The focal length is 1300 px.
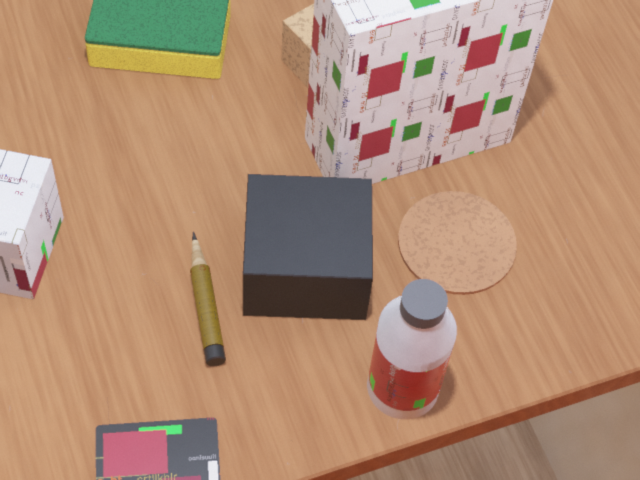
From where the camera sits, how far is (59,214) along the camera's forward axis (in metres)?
0.996

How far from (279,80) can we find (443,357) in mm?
333

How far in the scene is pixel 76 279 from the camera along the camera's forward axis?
98.3 cm

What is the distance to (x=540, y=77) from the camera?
1.110 meters

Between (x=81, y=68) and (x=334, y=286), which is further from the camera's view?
(x=81, y=68)

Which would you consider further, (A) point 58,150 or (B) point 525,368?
(A) point 58,150

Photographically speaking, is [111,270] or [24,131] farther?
[24,131]

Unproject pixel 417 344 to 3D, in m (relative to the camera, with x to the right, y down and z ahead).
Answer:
(0.064, 0.069, 0.851)

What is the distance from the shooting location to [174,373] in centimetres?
94.6

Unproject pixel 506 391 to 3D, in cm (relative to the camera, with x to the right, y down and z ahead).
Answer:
(13.7, 11.1, 95.2)

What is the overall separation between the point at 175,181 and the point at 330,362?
0.200 m

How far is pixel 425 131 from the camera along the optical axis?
1007 mm

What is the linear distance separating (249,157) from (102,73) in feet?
0.491

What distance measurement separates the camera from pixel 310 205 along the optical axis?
953 millimetres

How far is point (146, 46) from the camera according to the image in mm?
1060

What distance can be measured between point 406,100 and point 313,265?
0.471ft

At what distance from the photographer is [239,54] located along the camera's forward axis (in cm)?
110.6

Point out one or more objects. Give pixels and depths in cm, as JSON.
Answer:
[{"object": "coaster", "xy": [457, 242], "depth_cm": 101.3}, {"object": "box", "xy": [308, 247], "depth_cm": 93.4}]
